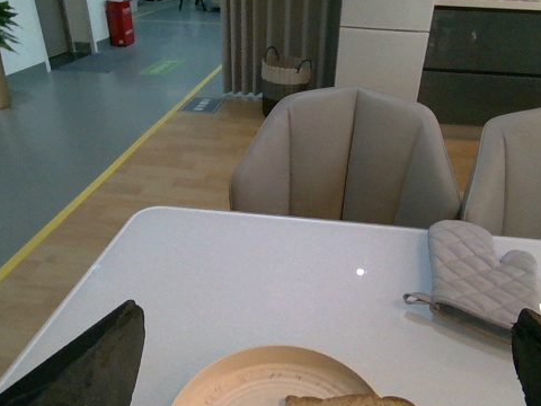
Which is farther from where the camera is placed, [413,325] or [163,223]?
[163,223]

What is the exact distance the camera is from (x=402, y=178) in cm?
90.7

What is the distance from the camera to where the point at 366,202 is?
93.6 cm

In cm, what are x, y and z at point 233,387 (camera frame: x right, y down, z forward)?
(-4.0, 20.1, 48.1)

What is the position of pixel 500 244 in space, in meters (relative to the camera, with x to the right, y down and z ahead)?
(0.397, 0.071, 0.757)

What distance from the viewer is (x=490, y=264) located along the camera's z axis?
25.61 inches

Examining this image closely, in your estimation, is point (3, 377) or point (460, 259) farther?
point (460, 259)

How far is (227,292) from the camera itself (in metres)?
0.64

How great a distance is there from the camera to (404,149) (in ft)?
2.93

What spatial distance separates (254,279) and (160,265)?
15.0 centimetres

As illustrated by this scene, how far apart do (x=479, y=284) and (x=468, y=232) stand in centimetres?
14.4

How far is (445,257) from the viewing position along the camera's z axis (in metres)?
0.66

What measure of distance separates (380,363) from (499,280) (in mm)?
229

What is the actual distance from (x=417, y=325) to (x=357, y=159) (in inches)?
16.62

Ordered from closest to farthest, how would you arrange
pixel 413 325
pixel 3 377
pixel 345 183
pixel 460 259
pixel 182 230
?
pixel 3 377 → pixel 413 325 → pixel 460 259 → pixel 182 230 → pixel 345 183

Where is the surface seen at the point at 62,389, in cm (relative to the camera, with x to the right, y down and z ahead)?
(-3.3, 3.0, 7.1)

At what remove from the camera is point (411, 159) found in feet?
2.93

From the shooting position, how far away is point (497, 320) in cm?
52.7

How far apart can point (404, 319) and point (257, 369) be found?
213mm

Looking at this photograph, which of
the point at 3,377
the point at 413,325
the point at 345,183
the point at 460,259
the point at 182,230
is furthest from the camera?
the point at 345,183

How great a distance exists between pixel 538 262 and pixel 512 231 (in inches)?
7.84

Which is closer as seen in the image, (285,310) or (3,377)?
(3,377)

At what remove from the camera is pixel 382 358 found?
524 mm
